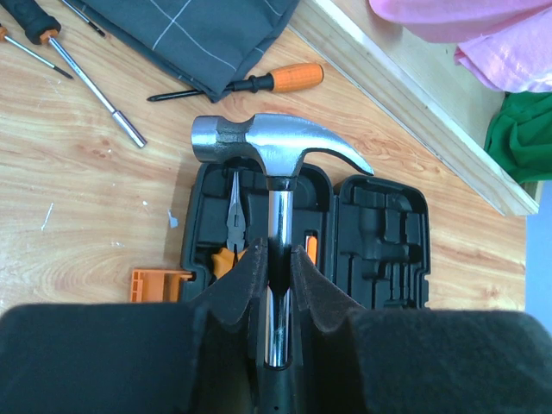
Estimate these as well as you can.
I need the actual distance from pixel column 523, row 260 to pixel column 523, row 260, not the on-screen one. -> approx. 0.3 cm
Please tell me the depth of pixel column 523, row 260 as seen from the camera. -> approx. 60.0 cm
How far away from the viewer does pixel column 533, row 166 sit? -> approx. 49.2 cm
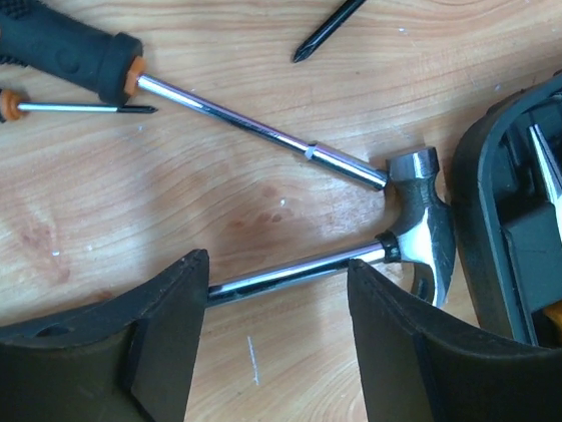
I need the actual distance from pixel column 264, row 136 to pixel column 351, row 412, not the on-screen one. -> approx. 12.9 cm
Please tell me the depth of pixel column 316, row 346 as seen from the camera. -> approx. 17.1 cm
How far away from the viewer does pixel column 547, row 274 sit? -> approx. 15.0 cm
